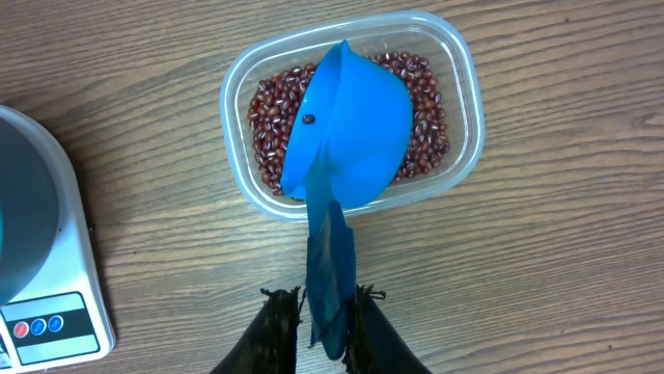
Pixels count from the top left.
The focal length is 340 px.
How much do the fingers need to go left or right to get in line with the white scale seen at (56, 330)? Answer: Just about 22.2 centimeters to the left.
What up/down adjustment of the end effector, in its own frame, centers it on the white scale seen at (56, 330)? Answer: Just 14.9 centimeters down.
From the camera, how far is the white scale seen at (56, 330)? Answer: I'd estimate 27.1 centimeters.
